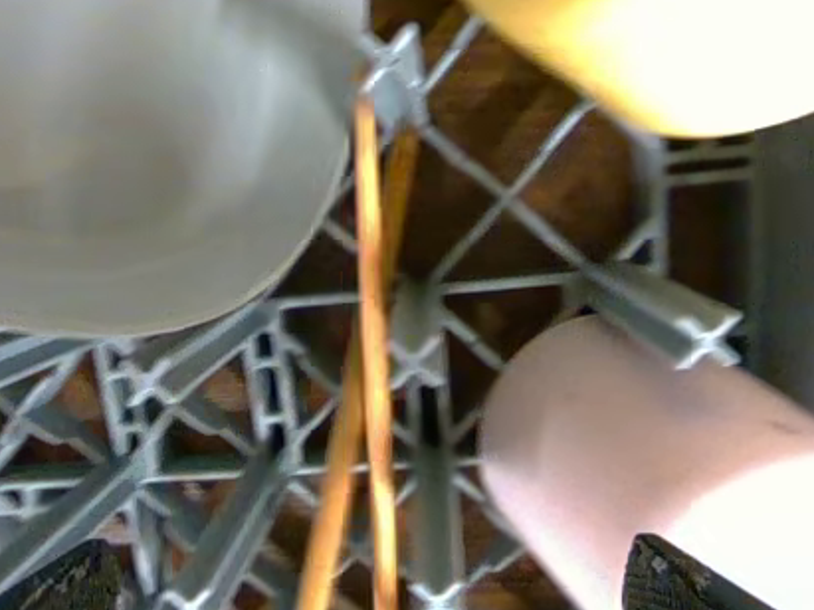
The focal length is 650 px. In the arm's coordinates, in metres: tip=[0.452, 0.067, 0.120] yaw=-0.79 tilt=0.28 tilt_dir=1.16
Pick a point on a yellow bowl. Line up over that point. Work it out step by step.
Yellow bowl: pixel (692, 44)
Going straight down, the gripper lands at: (409, 382)
Offset right in the image ~ 0.046 m
Offset up in the image ~ 0.078 m
Image right, in the arm's axes = (cos(yaw), sin(yaw)) = (cos(-0.79), sin(-0.79)) = (0.704, -0.710)
Image up, in the arm's axes = (-sin(yaw), cos(yaw)) = (0.710, 0.704)
Move = offset right * image right + offset up * image up = 0.046 * (0.704, -0.710) + 0.078 * (0.710, 0.704) = (0.088, 0.022) m
Goal = tip + move = (0.452, 0.067) + (0.088, 0.022) = (0.540, 0.089) m
Distance to move = sqrt(0.088**2 + 0.022**2) = 0.091 m
Lined up before the move (within 0.02 m)? 0.091 >= 0.02, so no
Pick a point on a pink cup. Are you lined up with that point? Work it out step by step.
Pink cup: pixel (692, 480)
Going straight down, the gripper lands at: (409, 382)
Offset right in the image ~ 0.053 m
Offset up in the image ~ 0.008 m, after correcting for the viewing angle (in raw pixels, the point is below the landing spot)
Image right, in the arm's axes = (cos(yaw), sin(yaw)) = (cos(-0.79), sin(-0.79)) = (0.704, -0.710)
Image up, in the arm's axes = (-sin(yaw), cos(yaw)) = (0.710, 0.704)
Move = offset right * image right + offset up * image up = 0.053 * (0.704, -0.710) + 0.008 * (0.710, 0.704) = (0.043, -0.032) m
Goal = tip + move = (0.452, 0.067) + (0.043, -0.032) = (0.495, 0.035) m
Distance to move = sqrt(0.043**2 + (-0.032)**2) = 0.054 m
Lined up (within 0.02 m)? 0.054 >= 0.02, so no
